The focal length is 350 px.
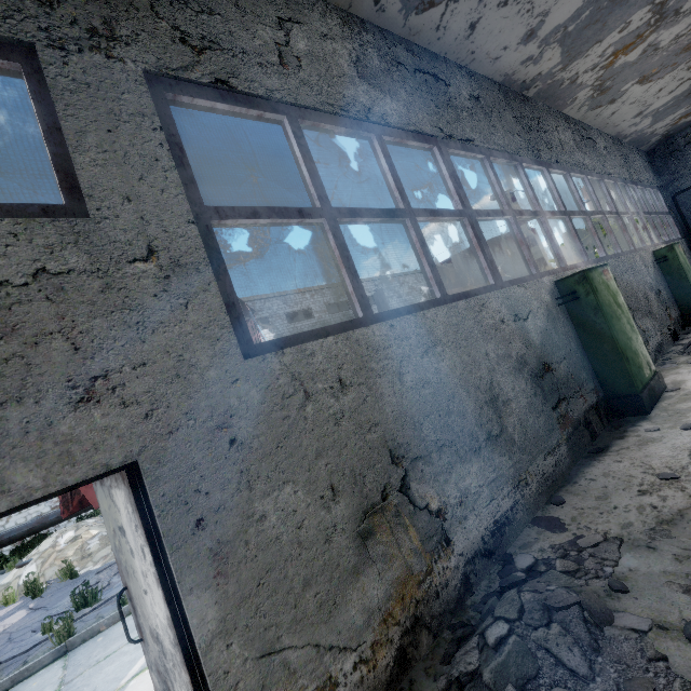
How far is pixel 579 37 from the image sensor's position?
6.93 meters

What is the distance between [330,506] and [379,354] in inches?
55.0

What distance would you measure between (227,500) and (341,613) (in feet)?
3.82

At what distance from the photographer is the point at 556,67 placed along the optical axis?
299 inches

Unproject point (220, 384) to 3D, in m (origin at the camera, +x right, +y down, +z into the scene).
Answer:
(-0.87, 0.27, 2.41)

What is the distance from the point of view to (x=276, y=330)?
96.5 feet

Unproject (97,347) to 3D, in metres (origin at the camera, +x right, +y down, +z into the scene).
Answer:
(-1.49, 0.01, 2.07)

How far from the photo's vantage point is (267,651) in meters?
2.11

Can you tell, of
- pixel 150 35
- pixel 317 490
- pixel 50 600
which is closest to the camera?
pixel 317 490

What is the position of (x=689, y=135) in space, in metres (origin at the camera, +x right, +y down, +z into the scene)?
(14.53, -8.88, 14.60)

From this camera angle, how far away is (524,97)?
8.02 m

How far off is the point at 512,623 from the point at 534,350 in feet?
11.7

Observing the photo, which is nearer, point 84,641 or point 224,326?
point 224,326

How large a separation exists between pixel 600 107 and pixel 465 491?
40.7 ft

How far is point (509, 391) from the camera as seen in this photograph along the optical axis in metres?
4.32

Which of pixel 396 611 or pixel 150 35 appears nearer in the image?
pixel 396 611

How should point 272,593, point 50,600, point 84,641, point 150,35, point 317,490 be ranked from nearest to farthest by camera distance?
point 272,593 < point 317,490 < point 150,35 < point 84,641 < point 50,600

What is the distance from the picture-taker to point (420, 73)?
5.44m

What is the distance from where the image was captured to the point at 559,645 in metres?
2.21

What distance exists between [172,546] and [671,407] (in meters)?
6.91

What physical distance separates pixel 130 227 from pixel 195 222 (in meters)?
0.47

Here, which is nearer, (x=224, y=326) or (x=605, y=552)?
(x=224, y=326)

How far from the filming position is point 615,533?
10.4 ft
